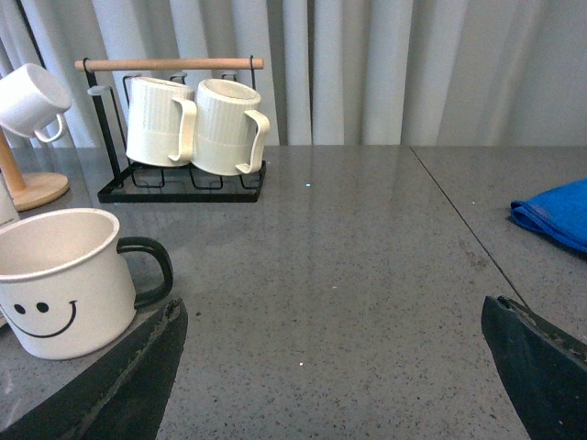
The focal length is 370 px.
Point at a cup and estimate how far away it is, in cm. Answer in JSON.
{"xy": [55, 284], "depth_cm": 23.6}
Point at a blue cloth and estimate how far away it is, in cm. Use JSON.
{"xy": [560, 215], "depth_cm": 42.4}
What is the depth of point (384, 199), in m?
0.51
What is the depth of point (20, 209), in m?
0.48
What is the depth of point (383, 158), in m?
0.65
